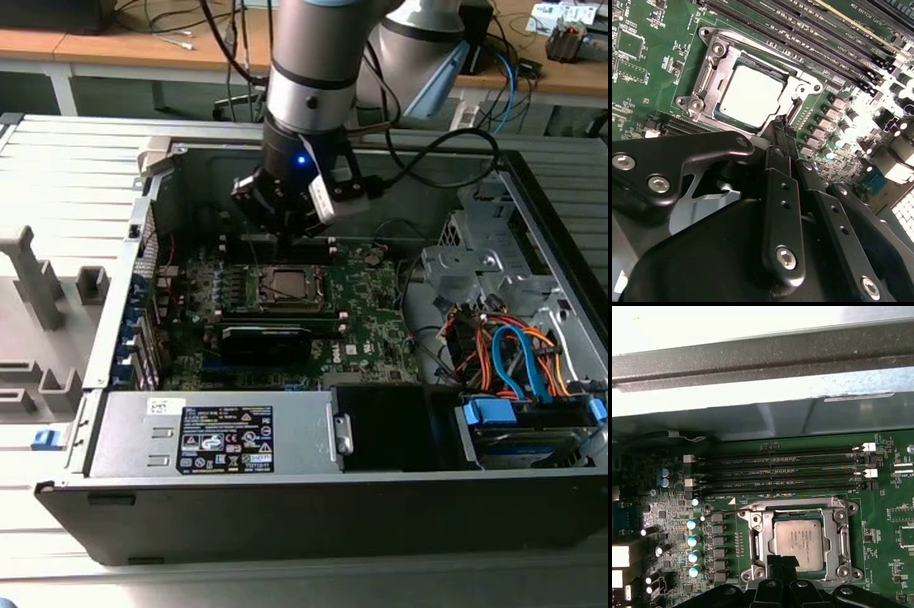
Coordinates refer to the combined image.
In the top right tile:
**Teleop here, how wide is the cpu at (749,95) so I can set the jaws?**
Somewhere near 4.2 cm.

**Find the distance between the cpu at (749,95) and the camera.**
Somewhere near 19.3 cm.

